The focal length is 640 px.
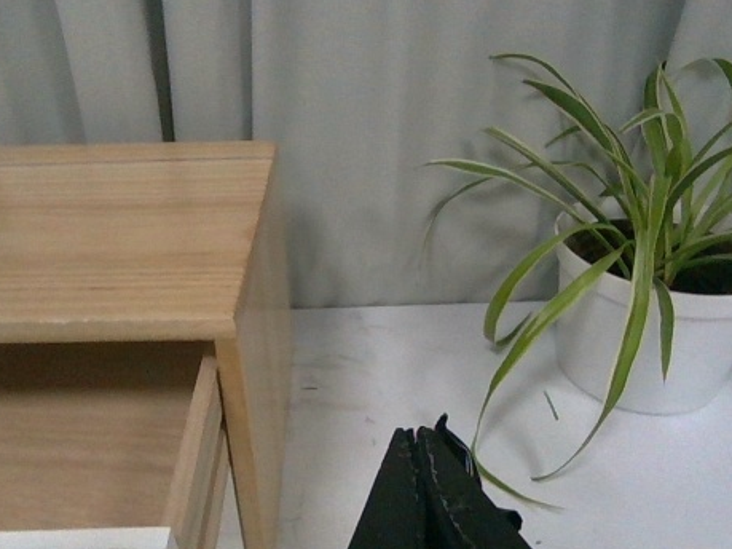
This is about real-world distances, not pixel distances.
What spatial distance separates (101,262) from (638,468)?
1.365 ft

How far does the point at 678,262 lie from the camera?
1.753ft

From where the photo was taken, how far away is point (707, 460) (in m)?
0.501

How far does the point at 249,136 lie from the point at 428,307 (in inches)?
10.56

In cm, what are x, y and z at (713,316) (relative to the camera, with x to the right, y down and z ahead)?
(25.4, 3.1, 47.2)

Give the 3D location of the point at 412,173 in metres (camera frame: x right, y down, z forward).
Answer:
(0.043, -0.094, 0.599)

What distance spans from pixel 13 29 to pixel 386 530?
55.1cm

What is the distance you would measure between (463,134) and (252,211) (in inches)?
10.35

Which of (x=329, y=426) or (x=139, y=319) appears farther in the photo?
(x=329, y=426)

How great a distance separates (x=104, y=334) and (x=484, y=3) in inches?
15.91

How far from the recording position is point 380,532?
0.074 meters

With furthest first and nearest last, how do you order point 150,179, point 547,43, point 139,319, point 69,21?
point 547,43 → point 69,21 → point 150,179 → point 139,319

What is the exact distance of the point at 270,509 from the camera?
392mm

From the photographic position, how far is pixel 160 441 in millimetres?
325

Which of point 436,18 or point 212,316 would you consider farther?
point 436,18

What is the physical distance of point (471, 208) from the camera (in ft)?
2.040

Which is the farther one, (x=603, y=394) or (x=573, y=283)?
(x=603, y=394)

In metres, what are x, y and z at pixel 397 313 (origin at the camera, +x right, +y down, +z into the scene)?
(0.034, 0.042, 0.685)

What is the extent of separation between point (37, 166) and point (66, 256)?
17.3 centimetres

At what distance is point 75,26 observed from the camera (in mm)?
486

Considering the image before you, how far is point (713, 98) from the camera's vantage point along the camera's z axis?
556 millimetres

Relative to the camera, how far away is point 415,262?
0.658 metres

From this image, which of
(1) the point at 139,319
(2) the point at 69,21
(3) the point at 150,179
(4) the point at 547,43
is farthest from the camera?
(4) the point at 547,43
